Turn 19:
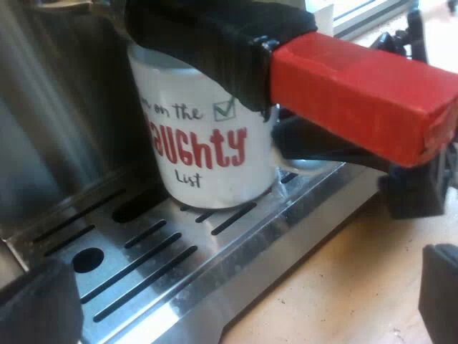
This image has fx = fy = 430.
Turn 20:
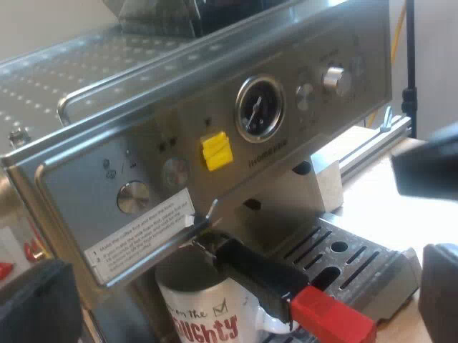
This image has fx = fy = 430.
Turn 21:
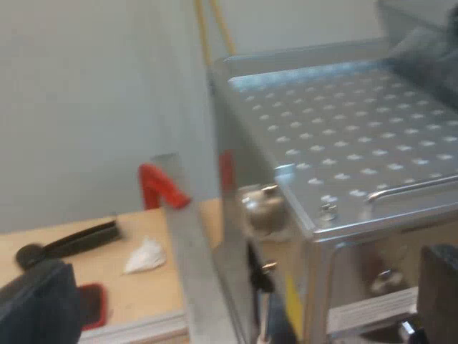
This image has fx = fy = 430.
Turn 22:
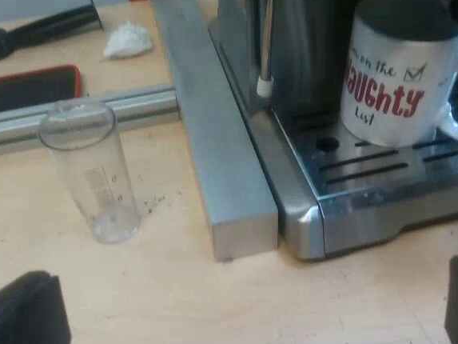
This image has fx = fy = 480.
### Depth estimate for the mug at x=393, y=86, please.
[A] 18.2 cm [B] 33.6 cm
[B] 33.6 cm

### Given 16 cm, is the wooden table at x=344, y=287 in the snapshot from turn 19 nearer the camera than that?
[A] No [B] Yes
[A] No

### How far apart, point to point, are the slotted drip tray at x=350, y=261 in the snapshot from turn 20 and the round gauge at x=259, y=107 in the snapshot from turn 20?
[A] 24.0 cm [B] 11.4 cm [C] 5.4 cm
[A] 24.0 cm

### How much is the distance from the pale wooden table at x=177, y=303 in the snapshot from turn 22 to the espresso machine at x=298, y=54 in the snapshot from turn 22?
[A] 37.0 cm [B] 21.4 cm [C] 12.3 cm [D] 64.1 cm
[B] 21.4 cm

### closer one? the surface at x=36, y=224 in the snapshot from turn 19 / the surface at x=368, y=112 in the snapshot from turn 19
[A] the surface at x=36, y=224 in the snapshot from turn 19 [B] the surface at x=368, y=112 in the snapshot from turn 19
[B] the surface at x=368, y=112 in the snapshot from turn 19

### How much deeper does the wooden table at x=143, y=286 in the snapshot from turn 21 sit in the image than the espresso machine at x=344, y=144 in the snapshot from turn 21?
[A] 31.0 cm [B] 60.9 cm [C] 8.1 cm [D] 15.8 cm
[A] 31.0 cm

